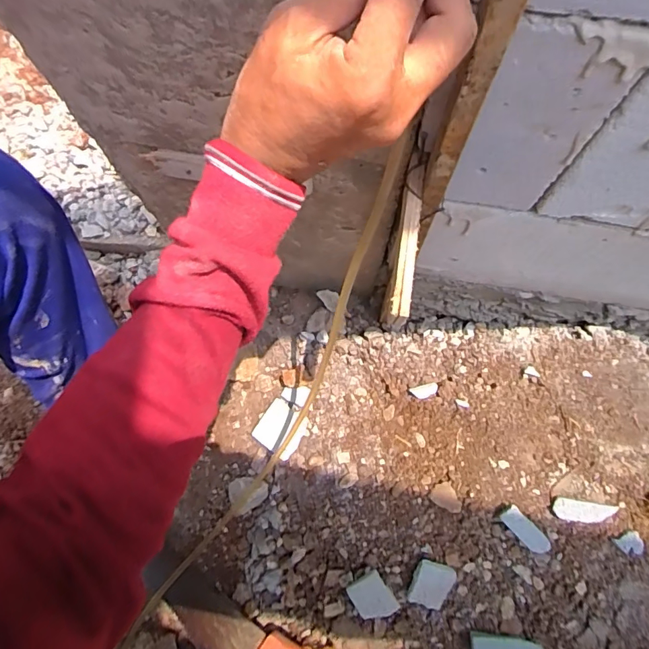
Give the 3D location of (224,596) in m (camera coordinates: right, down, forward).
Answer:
(-0.147, 0.400, 0.682)

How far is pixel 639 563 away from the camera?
58.1cm

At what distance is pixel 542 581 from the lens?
0.602m

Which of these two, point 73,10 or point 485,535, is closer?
point 73,10

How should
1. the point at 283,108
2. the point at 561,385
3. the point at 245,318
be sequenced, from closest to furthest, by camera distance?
the point at 283,108, the point at 245,318, the point at 561,385

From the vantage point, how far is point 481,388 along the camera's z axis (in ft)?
2.322

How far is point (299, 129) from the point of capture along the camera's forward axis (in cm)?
21.9

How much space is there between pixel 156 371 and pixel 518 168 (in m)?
0.330

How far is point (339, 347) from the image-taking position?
766 mm

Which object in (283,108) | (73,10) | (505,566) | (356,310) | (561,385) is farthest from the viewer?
(356,310)

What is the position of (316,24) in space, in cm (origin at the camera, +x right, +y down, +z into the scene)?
(-0.4, -13.6, 21.0)

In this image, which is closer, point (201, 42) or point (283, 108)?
point (283, 108)

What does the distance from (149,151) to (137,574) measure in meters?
0.368

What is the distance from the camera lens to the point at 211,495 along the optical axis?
741 mm

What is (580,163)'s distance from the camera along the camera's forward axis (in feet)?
1.211

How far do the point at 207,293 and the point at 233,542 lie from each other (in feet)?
1.942

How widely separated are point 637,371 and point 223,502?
0.661 m

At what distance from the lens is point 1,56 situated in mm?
855

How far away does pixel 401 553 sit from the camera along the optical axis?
0.655 metres

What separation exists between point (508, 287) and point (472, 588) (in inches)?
16.28

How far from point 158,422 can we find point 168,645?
57.7cm

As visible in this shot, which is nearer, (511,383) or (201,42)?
(201,42)

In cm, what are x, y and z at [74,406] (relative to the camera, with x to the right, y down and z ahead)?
(-15.3, 5.0, 28.4)
